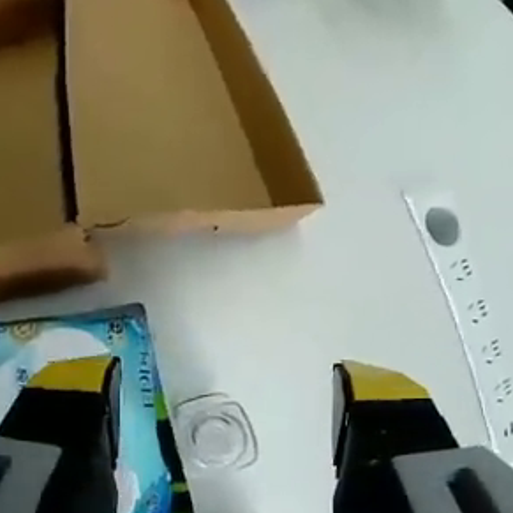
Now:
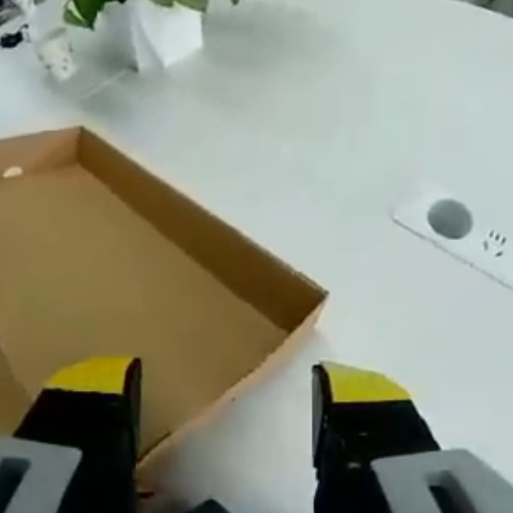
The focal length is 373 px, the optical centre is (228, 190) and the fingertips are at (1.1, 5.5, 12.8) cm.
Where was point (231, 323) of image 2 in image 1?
[242, 179]
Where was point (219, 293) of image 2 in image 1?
[244, 154]
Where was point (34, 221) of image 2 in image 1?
[134, 20]
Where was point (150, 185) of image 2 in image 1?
[240, 49]
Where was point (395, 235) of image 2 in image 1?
[397, 207]
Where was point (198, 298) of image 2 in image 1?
[228, 147]
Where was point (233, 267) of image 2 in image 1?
[266, 141]
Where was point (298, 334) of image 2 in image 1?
[281, 213]
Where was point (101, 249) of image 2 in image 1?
[176, 70]
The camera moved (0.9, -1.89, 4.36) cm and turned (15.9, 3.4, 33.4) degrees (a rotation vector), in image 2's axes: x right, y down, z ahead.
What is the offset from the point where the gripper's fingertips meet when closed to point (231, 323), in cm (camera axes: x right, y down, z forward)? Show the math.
Same point in image 1: (242, 179)
Lens distortion: too large to triangulate
Depth ≈ 22.9 cm
Right of the camera ≈ 0.2 cm
Down from the camera ≈ 8.5 cm
Offset = (right, down, depth) - fingertips = (0.2, 8.5, 22.9) - (1.1, 5.5, 12.8) = (-0.9, 3.0, 10.1) cm
Between the fingers? no
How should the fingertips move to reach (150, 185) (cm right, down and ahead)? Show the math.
Same point in image 1: (240, 49)
Lens distortion: too large to triangulate
Depth ≈ 29.7 cm
Right of the camera = (x - centre x) · depth / focal length = (150 - 228) · 29.7 / 373 = -6.2 cm
Down from the camera = (y - centre y) · depth / focal length = (185 - 190) · 29.7 / 373 = -0.4 cm
Offset = (right, down, depth) - fingertips = (-6.2, -0.4, 29.7) - (1.1, 5.5, 12.8) = (-7.3, -5.9, 16.9) cm
Between the fingers? no
